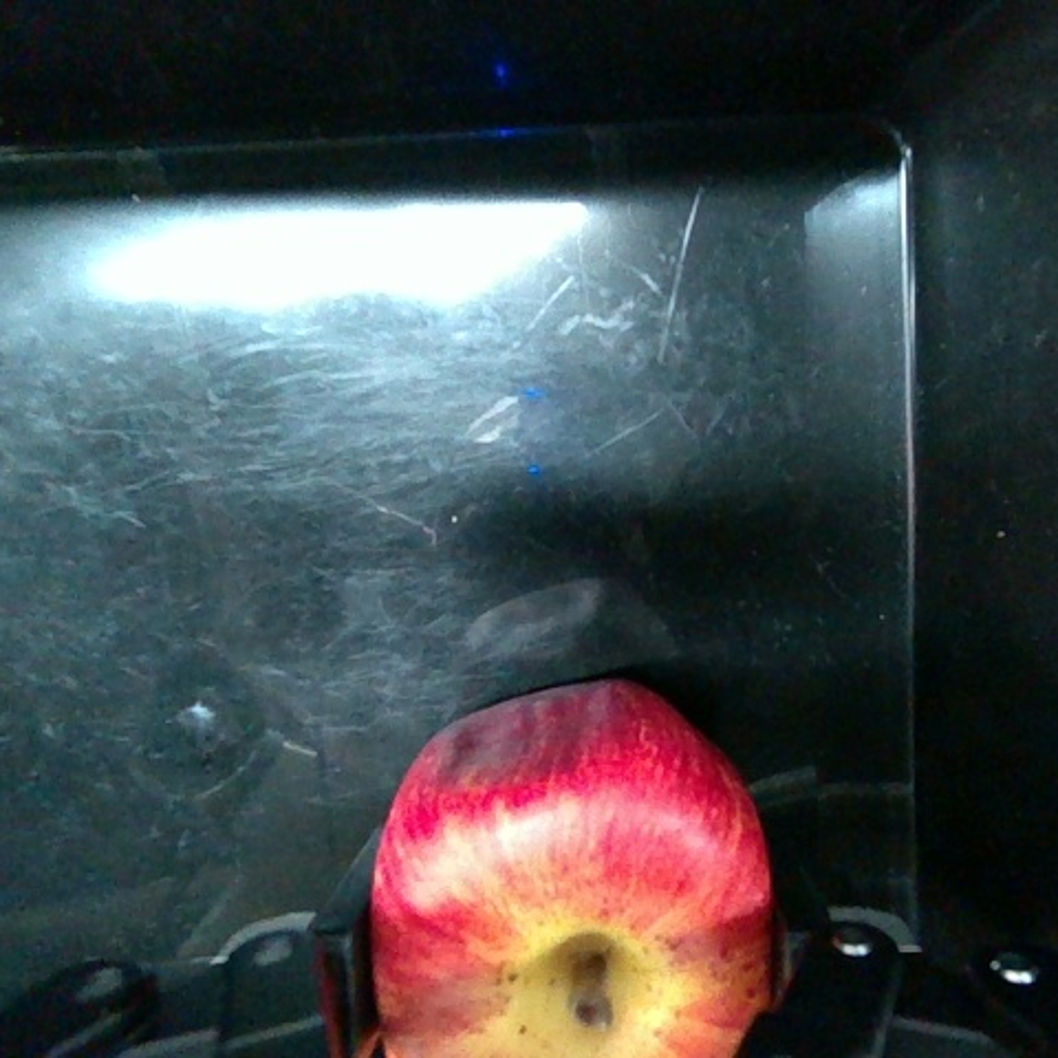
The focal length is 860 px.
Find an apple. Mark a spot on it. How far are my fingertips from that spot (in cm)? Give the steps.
Where the fingertips would meet: at (585, 861), depth ≈ 16.4 cm
Apple: at (576, 902), depth ≈ 12.4 cm
Forward = object depth − fingertip depth = 12.4 − 16.4 = -4.0 cm
Right of the fingertips ≈ 0.1 cm
Down from the fingertips ≈ -0.9 cm
Distance = √(forward² + right² + down²) = √((-4.0)² + 0.1² + (-0.9)²) = 4.1 cm
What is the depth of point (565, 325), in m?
0.163
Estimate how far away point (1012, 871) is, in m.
0.154
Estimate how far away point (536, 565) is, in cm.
17.3
